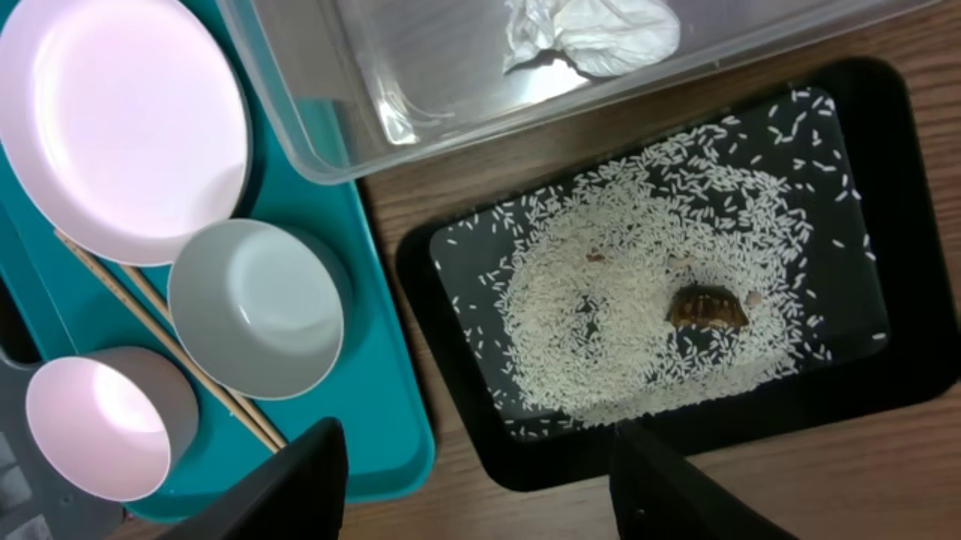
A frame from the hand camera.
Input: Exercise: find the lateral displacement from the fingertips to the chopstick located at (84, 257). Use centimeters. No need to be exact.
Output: 30 centimeters to the left.
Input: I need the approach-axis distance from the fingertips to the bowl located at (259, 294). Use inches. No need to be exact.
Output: 9 inches.
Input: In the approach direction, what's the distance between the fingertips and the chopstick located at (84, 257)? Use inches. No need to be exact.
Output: 10 inches.
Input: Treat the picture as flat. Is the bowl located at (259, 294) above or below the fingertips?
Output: Above.
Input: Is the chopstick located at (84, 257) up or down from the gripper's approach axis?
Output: Down.
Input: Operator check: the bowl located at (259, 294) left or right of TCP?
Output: Left.
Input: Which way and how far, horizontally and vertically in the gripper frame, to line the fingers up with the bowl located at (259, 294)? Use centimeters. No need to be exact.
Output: 16 centimeters to the left, 9 centimeters down.
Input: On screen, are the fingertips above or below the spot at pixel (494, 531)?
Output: Above.
